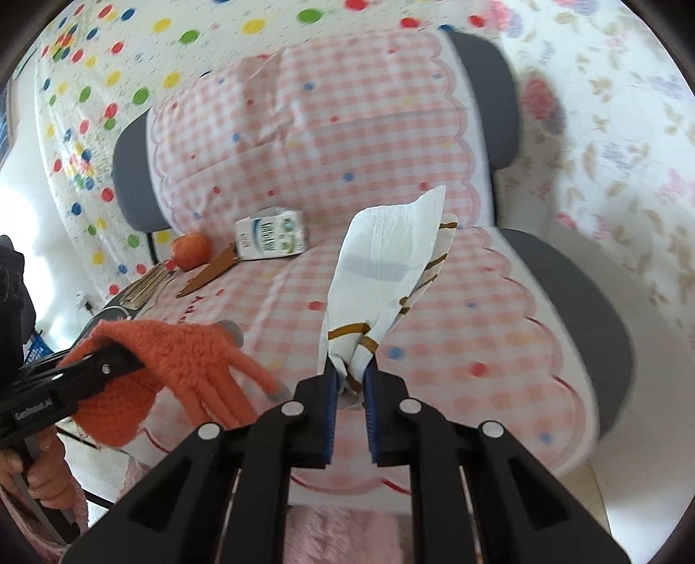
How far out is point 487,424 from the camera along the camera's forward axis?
0.067m

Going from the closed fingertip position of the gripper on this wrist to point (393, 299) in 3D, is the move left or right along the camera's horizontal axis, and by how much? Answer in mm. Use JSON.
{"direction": "right", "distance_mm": 19}

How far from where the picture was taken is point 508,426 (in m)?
0.150

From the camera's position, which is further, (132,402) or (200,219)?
(200,219)

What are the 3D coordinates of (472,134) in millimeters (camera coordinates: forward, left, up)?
(320, -189, 240)

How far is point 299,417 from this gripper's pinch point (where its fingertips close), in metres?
0.058

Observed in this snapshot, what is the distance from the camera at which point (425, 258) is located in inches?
4.63

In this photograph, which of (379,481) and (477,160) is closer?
(379,481)

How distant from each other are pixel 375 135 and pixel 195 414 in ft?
1.285

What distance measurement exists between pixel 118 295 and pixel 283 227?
0.396 m

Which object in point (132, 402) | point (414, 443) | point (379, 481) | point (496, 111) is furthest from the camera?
point (496, 111)

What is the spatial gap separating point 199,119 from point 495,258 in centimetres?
50.6

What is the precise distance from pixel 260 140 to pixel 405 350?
0.352 metres

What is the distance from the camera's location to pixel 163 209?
0.421 meters

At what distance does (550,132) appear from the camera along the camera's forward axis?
1.253ft

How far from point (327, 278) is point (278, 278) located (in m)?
0.072

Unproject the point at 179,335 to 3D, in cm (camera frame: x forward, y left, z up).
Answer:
(12.8, 9.4, -2.4)

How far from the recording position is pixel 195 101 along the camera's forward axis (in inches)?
12.53

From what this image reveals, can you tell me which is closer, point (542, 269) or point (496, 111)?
point (542, 269)

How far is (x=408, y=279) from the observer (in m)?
0.118

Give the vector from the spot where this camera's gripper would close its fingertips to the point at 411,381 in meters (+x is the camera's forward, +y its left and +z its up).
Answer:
(0.069, -0.050, -0.033)

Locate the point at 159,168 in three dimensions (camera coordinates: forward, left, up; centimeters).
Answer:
(37.6, 35.7, 23.7)

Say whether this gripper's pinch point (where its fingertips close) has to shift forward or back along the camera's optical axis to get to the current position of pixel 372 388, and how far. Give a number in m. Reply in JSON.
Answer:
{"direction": "back", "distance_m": 0.040}

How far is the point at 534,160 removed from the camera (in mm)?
477

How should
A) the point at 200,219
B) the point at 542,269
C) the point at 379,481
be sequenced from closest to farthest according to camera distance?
the point at 379,481 < the point at 542,269 < the point at 200,219

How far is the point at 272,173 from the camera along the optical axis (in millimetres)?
377

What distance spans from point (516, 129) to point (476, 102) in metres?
0.078
